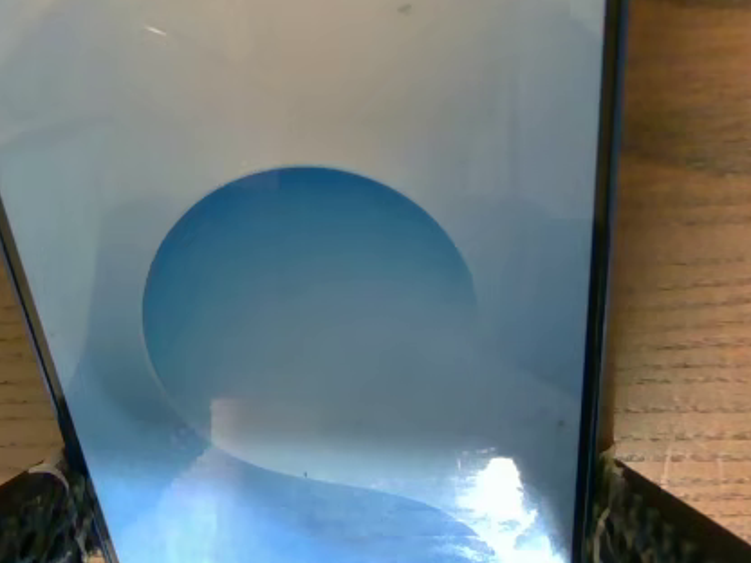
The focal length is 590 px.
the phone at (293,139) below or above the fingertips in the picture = above
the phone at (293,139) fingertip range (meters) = 0.057
